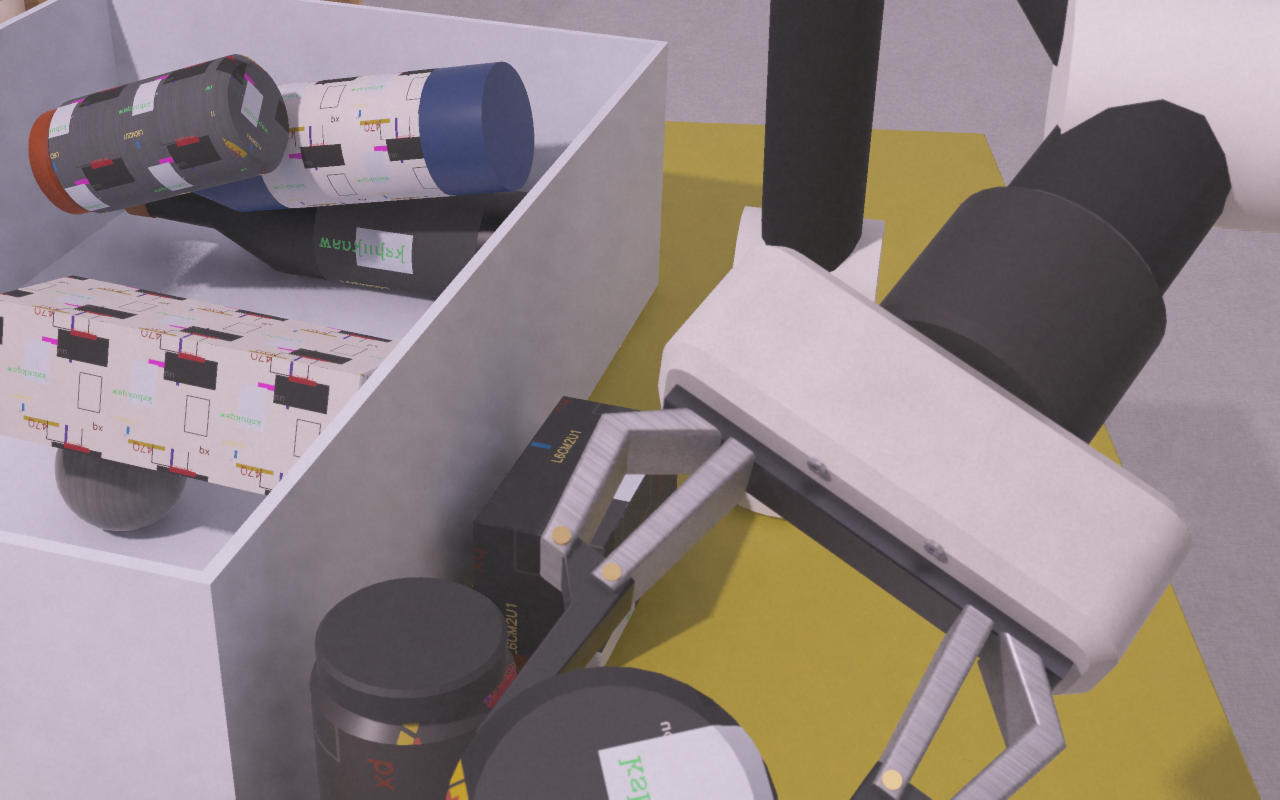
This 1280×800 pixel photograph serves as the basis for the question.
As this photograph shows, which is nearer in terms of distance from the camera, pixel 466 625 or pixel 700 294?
pixel 466 625

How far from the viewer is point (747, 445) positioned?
0.42m

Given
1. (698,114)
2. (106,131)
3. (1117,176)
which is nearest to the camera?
(1117,176)

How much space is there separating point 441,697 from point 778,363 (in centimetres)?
21.5

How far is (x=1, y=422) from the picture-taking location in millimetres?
784

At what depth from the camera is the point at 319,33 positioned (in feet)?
3.66

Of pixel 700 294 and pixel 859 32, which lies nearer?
pixel 859 32

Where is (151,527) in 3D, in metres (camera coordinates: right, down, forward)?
(-0.254, 0.066, 0.874)

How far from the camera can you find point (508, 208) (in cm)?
106.0

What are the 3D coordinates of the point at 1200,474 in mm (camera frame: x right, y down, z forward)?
(726, 97, 2180)

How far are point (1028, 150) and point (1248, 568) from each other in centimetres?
132.4

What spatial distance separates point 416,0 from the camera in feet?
12.55

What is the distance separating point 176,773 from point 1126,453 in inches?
71.04

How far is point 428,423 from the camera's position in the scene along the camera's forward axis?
29.16 inches

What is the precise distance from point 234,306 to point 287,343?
33.8 cm

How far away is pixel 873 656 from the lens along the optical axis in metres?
0.81

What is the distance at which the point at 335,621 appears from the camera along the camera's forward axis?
1.957ft
